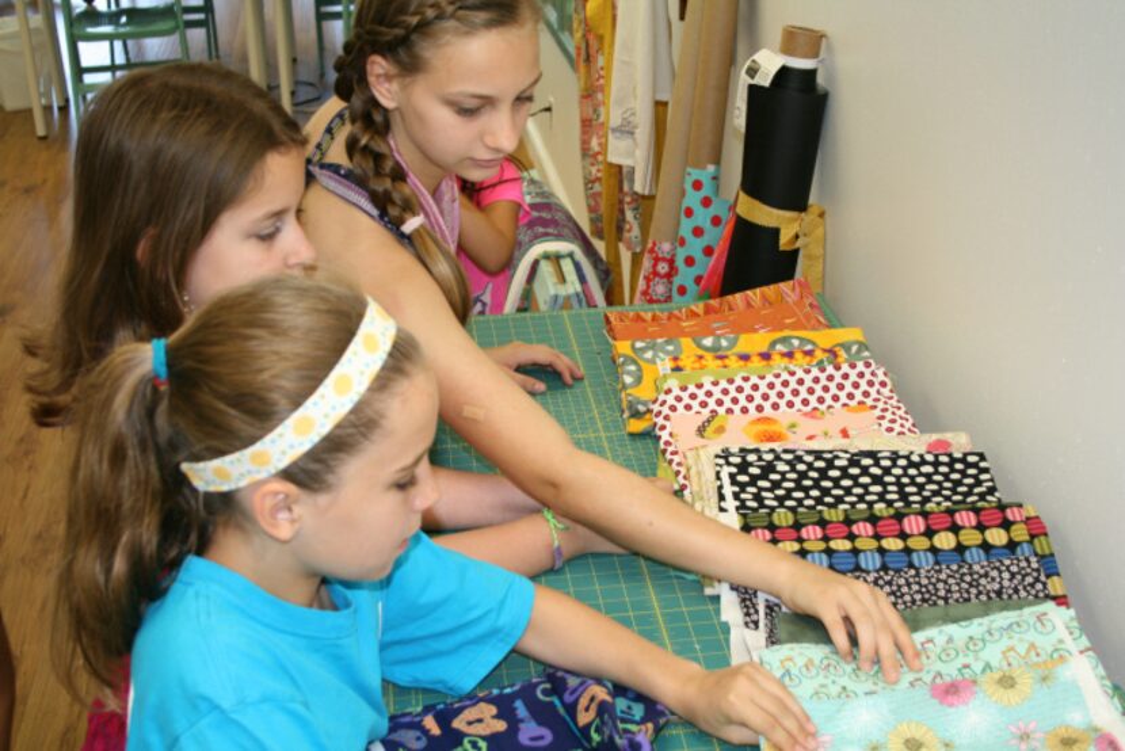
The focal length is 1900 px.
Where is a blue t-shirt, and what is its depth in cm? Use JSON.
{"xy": [315, 655], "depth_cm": 141.8}
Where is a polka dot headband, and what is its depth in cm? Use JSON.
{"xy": [305, 415], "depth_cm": 131.8}
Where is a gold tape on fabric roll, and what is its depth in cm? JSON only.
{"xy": [792, 233], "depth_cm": 205.2}
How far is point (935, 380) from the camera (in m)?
1.831
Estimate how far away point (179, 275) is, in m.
1.626
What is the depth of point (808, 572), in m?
1.542
